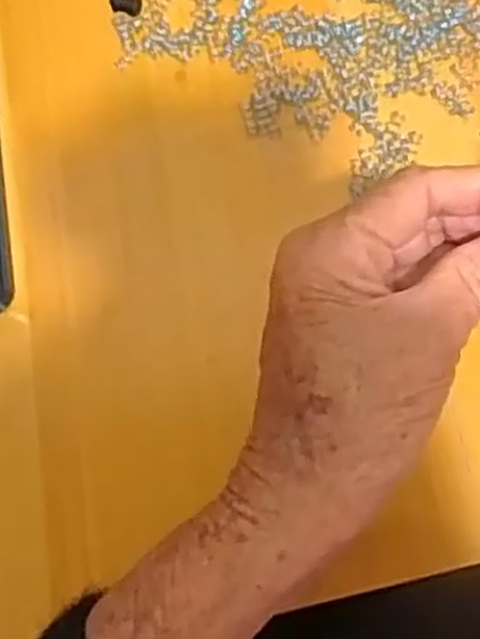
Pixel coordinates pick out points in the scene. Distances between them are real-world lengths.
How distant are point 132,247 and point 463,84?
170mm

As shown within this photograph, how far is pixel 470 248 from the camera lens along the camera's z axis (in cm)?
25.6

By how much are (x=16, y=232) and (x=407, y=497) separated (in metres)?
0.202

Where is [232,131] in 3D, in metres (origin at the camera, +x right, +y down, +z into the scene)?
(-0.003, -0.087, 0.372)

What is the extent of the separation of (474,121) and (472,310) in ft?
0.478

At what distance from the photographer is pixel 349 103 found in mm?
366

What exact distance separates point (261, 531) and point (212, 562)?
0.63 inches

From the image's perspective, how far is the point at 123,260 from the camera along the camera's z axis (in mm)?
363

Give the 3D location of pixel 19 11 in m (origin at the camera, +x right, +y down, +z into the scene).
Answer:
(-0.110, -0.153, 0.402)

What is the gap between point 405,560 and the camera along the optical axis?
0.319 meters

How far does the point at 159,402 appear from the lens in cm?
34.8

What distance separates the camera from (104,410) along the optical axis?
347mm

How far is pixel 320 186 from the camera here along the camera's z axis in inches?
14.20

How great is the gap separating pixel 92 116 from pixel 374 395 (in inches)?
8.50

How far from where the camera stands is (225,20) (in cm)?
38.5

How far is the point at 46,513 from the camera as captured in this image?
338 mm

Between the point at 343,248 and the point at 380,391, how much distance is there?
0.044 m

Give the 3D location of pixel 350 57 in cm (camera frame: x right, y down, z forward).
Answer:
(5.2, -12.5, 37.1)

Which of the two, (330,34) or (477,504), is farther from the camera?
(330,34)
